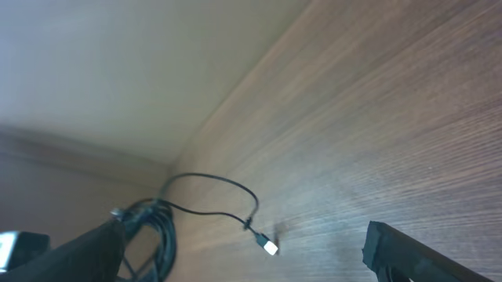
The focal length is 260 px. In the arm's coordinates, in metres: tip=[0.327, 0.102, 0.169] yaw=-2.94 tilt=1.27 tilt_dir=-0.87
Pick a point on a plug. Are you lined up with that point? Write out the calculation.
Plug: at (263, 241)
Where the gripper would land if lowered vertically: (465, 266)
Error right in the image: about -0.241 m
Error up in the image: about 0.055 m
Image right, in the arm's axes = (cos(yaw), sin(yaw)) = (cos(-2.94), sin(-2.94)) = (-0.980, -0.200)
Image up, in the arm's axes = (-sin(yaw), cos(yaw)) = (0.200, -0.980)
Move = error right * image right + error up * image up = -0.241 * (-0.980, -0.200) + 0.055 * (0.200, -0.980) = (0.247, -0.006) m
Target = tip + move = (0.327, 0.102) + (0.247, -0.006) = (0.574, 0.096) m
Distance to move = sqrt(0.247^2 + (-0.006)^2) = 0.247 m
Lined up (within 0.02 m)? 0.247 >= 0.02, so no
